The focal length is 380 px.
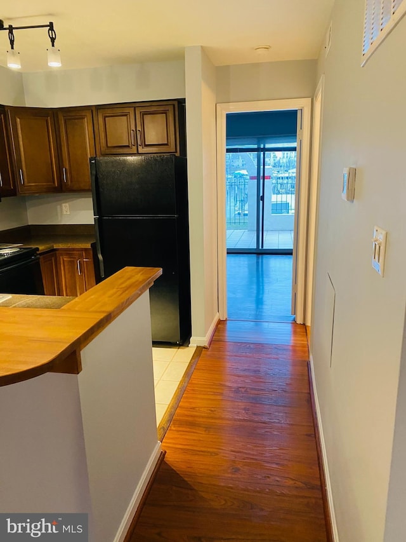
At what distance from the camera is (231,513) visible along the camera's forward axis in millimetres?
1735

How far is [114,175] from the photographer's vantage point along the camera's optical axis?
10.3 ft

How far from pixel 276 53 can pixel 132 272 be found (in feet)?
7.94

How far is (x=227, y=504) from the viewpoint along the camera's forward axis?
178 cm

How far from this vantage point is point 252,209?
7.66 metres

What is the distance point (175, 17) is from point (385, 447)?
2576 mm

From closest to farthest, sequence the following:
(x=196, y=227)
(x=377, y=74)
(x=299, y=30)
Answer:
(x=377, y=74) < (x=299, y=30) < (x=196, y=227)

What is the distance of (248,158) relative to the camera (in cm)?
742

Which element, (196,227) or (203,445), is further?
(196,227)

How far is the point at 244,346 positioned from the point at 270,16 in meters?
2.52

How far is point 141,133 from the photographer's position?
340 centimetres

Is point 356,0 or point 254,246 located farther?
point 254,246

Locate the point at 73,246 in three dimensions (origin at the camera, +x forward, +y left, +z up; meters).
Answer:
(3.55, 1.22, 0.23)

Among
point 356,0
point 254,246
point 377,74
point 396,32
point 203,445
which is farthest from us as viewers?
point 254,246

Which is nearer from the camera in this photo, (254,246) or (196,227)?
(196,227)

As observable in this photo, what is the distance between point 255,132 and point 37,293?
5.25 meters

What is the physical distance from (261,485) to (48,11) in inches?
116

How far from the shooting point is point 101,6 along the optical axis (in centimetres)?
221

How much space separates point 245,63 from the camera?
3.38 m

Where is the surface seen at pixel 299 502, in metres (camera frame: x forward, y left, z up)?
(1.78, -0.46, -1.10)

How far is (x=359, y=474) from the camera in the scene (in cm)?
115

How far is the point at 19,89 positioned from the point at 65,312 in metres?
3.24

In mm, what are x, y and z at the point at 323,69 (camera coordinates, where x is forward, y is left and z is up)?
(2697, -864, 1446)
